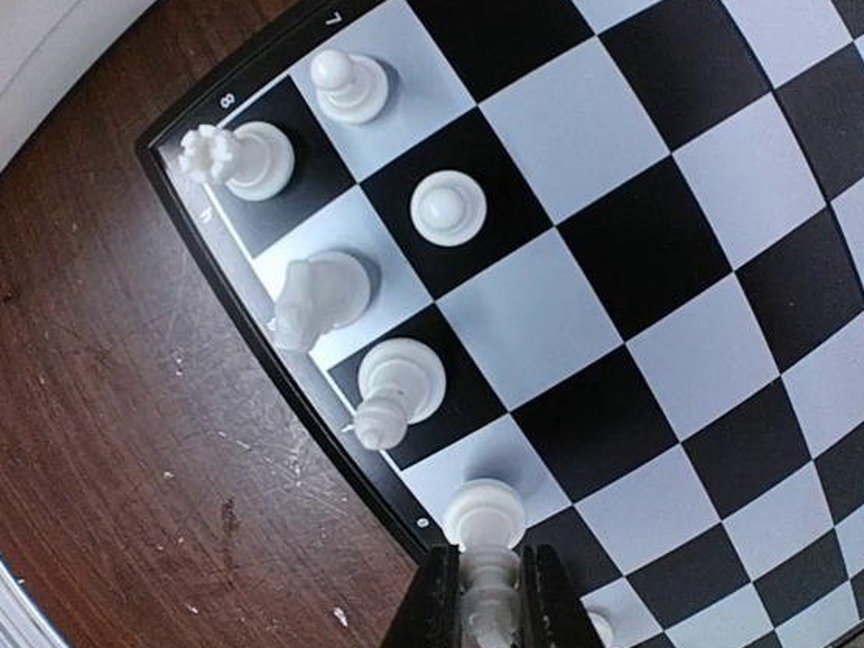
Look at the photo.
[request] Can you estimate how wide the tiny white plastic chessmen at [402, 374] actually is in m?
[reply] roughly 0.019 m
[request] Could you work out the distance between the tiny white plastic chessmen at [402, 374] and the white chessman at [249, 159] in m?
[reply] roughly 0.056 m
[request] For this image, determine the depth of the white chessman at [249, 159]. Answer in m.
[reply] roughly 0.101 m
